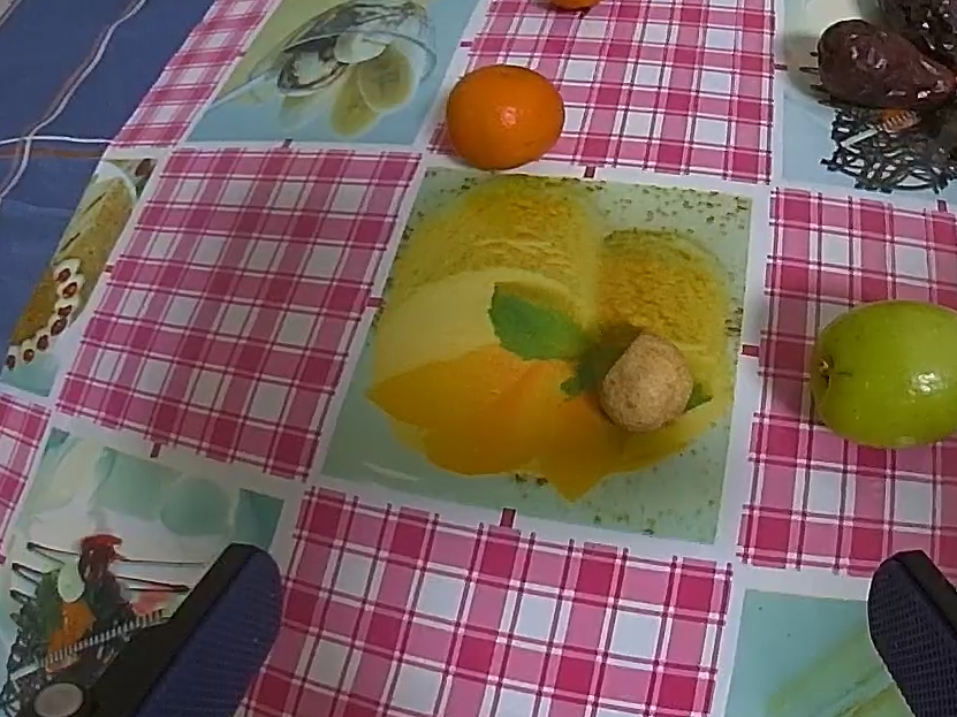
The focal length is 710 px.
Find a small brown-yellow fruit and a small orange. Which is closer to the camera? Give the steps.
Small brown-yellow fruit: at (644, 393), depth ≈ 18.3 cm
Small orange: at (502, 112), depth ≈ 21.6 cm
Comparison: 18.3 < 21.6
Closer: small brown-yellow fruit
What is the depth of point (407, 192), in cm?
23.9
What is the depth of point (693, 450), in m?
0.189
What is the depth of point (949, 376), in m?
0.157
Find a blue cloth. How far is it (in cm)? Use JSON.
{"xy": [16, 178], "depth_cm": 28.2}
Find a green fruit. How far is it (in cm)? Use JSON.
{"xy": [899, 371], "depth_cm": 15.8}
